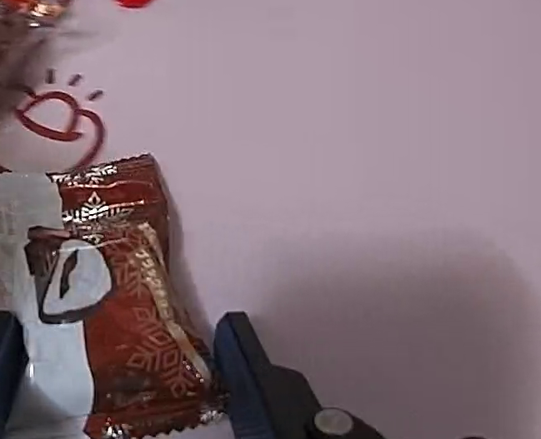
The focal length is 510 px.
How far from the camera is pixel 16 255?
0.111m

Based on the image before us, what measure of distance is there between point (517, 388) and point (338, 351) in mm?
69

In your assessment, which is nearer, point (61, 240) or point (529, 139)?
point (61, 240)

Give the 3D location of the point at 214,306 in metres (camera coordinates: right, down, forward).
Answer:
(-0.014, 0.023, 0.134)

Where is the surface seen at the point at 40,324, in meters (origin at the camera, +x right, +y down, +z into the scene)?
(-0.048, 0.023, 0.099)

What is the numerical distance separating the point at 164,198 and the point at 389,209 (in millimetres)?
74

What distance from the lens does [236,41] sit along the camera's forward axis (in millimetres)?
182

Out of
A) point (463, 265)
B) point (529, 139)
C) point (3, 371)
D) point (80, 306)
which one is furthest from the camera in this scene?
point (529, 139)

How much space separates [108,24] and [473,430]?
185mm

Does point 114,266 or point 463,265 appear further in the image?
point 463,265

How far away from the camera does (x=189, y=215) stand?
5.66 inches

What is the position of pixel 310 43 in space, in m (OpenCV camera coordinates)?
(0.018, -0.067, 0.192)

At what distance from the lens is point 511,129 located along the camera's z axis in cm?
20.4

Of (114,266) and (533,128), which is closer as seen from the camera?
(114,266)

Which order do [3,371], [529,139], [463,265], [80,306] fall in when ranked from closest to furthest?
1. [3,371]
2. [80,306]
3. [463,265]
4. [529,139]

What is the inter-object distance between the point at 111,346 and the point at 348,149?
0.105m

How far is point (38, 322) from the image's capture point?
0.099m

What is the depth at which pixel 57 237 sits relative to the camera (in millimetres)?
116

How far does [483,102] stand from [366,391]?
13.6cm

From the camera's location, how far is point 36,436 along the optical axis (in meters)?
0.090

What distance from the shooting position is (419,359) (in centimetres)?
14.4

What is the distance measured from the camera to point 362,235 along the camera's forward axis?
0.157 metres

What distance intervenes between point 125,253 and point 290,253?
50 millimetres
